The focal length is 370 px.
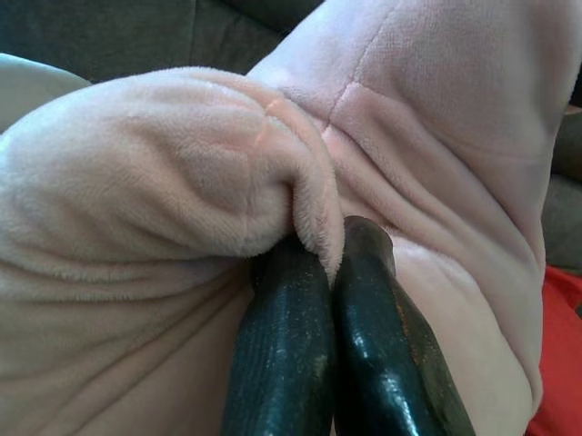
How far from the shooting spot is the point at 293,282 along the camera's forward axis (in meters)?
0.064

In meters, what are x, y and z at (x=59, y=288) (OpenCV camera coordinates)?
(-0.046, 0.014, 0.071)

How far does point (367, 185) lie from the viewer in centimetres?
11.2

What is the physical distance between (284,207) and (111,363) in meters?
0.055

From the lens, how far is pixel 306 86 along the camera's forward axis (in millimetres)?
113

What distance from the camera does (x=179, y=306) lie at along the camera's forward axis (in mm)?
86

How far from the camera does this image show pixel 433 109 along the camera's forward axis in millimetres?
108

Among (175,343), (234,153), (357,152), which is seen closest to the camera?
(234,153)

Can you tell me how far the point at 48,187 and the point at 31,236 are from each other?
0.011 m

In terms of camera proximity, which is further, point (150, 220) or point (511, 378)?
point (511, 378)

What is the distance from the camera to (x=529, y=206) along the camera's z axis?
0.130 meters

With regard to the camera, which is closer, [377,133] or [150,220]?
[150,220]

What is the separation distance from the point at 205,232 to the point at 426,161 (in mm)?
76

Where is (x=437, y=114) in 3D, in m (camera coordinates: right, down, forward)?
(0.042, -0.029, 0.109)

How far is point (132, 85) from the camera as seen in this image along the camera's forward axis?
0.066m

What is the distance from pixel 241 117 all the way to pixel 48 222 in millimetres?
38

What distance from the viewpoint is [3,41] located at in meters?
0.422

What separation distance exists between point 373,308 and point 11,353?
0.241ft

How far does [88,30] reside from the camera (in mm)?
437

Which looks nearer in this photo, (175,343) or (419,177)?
(175,343)

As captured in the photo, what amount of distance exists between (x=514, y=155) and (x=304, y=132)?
3.31 inches

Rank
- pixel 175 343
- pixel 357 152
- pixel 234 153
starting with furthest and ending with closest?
pixel 357 152 → pixel 175 343 → pixel 234 153

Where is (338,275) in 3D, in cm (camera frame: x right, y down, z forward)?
(0.8, 1.2, 6.9)
